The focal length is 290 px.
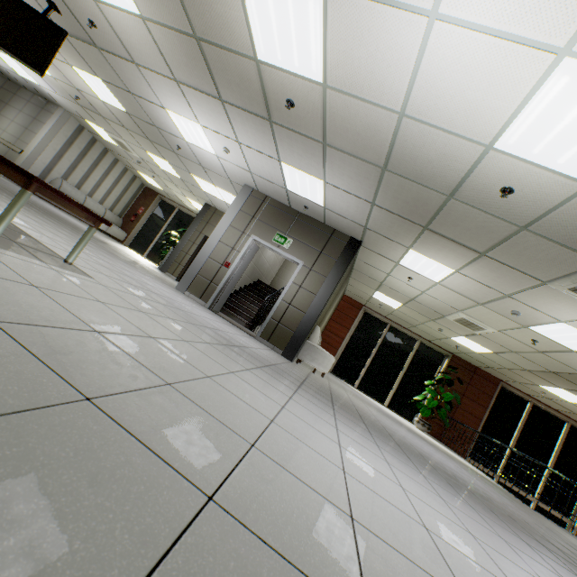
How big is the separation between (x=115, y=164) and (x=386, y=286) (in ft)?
43.7

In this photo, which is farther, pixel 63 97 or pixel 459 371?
pixel 459 371

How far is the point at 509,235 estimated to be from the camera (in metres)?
4.10

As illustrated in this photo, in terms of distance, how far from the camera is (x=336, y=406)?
13.2 ft

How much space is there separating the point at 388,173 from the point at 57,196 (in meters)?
4.00

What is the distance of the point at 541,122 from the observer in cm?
259

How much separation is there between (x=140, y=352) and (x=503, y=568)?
243cm

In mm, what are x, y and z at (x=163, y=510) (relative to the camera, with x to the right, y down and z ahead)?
(-298, 531, 689)

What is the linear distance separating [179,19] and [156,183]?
11.0 metres

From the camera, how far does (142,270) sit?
6723mm

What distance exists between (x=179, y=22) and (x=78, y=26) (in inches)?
119

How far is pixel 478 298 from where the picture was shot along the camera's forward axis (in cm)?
632

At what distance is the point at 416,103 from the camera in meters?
3.08

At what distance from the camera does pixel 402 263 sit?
681cm

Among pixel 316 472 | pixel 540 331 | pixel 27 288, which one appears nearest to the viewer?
pixel 316 472

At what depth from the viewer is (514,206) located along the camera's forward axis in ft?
11.8

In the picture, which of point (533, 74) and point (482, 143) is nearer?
point (533, 74)

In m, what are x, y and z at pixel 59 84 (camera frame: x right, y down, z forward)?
(-6.80, -6.07, 8.58)

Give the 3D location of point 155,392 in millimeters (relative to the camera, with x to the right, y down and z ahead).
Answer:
(-574, 450, 1246)

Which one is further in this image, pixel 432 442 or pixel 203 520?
pixel 432 442

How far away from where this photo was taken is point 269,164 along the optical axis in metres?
6.02

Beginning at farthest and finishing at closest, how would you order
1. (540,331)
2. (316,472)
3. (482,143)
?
(540,331)
(482,143)
(316,472)

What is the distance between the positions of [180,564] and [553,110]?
12.3ft
